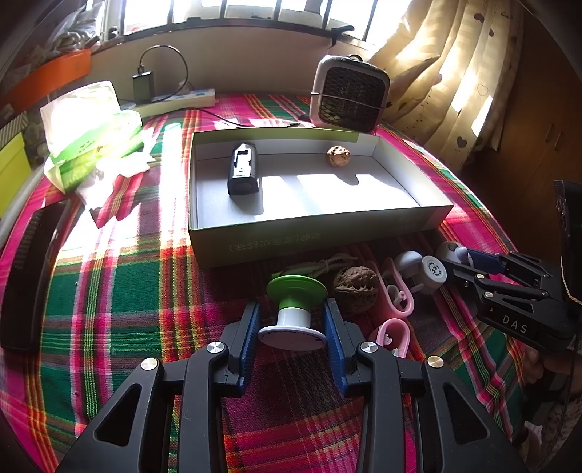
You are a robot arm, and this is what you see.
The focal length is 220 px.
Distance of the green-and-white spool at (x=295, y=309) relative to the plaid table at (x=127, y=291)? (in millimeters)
110

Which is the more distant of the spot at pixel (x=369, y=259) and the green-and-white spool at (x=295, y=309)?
spot at pixel (x=369, y=259)

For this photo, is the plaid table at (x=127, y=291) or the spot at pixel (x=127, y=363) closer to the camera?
spot at pixel (x=127, y=363)

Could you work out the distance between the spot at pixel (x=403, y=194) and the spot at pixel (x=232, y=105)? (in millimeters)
361

